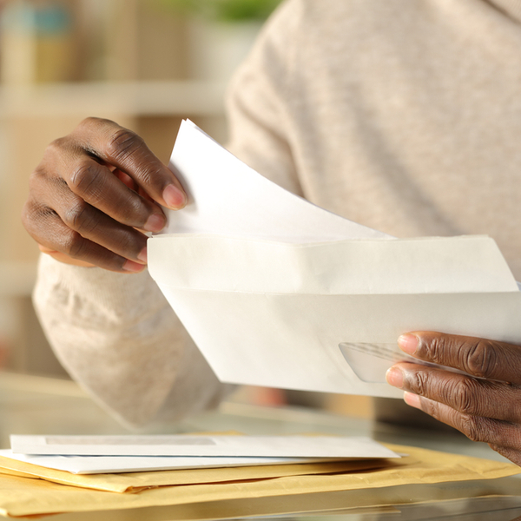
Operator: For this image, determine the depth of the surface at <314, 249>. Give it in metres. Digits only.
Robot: 0.518
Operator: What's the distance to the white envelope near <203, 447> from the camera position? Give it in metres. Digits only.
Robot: 0.566
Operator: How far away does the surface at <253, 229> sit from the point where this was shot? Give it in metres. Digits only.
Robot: 0.553
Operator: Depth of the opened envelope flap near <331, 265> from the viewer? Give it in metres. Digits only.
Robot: 0.520
